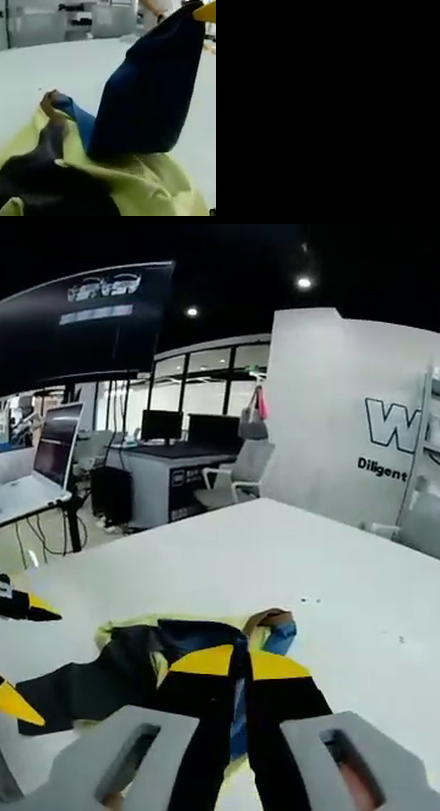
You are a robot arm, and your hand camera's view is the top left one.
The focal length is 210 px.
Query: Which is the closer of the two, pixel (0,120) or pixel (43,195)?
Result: pixel (43,195)
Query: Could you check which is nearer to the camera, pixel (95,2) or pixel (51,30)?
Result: pixel (51,30)
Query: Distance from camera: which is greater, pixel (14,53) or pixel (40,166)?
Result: pixel (14,53)
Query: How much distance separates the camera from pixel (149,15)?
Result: 1452 millimeters
